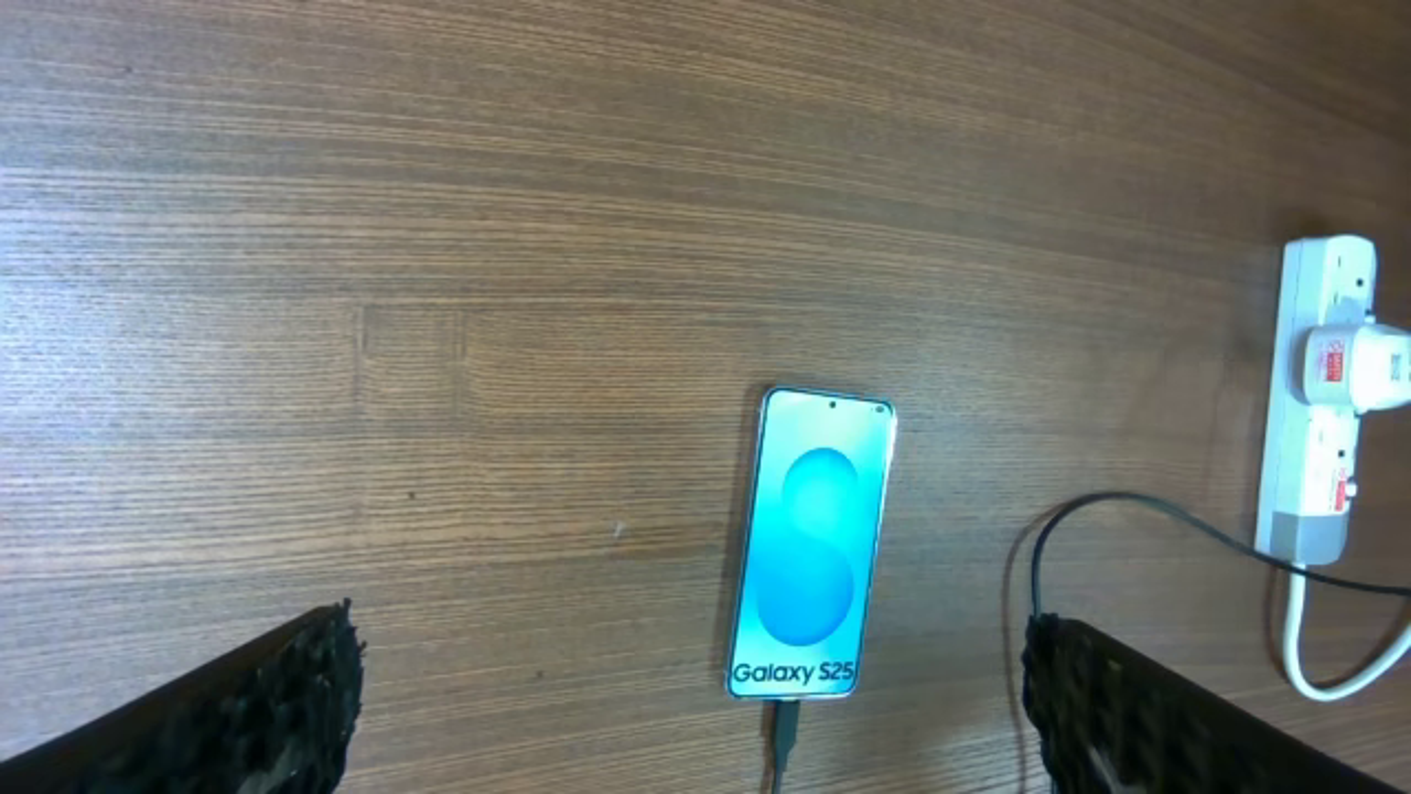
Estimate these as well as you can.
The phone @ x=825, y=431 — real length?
146 mm.
